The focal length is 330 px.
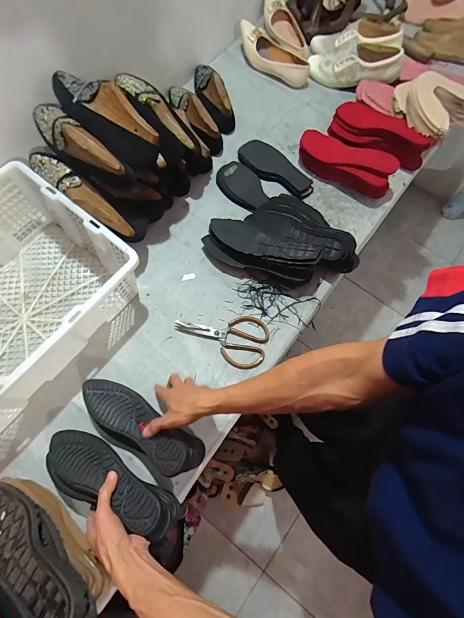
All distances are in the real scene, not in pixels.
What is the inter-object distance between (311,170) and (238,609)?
1444 millimetres

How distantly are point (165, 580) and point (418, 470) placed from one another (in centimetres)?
33.6

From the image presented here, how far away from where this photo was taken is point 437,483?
0.280m

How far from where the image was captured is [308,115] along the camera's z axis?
90.3 centimetres

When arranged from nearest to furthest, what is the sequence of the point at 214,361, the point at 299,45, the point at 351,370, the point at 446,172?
the point at 351,370, the point at 214,361, the point at 299,45, the point at 446,172

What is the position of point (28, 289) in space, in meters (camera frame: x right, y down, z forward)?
(-0.453, -0.043, 0.725)

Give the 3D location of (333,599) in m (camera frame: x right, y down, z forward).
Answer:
(0.355, 1.011, 1.132)

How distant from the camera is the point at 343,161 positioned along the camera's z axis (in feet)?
2.526

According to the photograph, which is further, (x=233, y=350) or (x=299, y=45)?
(x=299, y=45)

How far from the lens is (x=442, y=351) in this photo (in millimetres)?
290

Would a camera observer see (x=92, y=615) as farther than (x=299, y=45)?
No

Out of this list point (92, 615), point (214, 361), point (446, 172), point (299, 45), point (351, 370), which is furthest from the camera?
point (446, 172)

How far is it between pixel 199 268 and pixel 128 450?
1.341 feet

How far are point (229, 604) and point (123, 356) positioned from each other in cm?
105.3

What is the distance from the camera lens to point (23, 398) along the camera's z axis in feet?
2.054

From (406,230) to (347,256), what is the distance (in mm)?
1113

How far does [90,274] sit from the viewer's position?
74.5 cm

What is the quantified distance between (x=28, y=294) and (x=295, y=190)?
2.194 ft

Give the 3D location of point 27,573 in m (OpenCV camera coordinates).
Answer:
(-0.302, 0.391, 0.480)

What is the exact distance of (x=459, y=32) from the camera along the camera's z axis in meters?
0.907

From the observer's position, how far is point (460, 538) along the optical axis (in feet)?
0.776

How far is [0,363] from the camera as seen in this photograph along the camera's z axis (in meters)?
0.671

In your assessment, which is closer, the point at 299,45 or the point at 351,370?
the point at 351,370
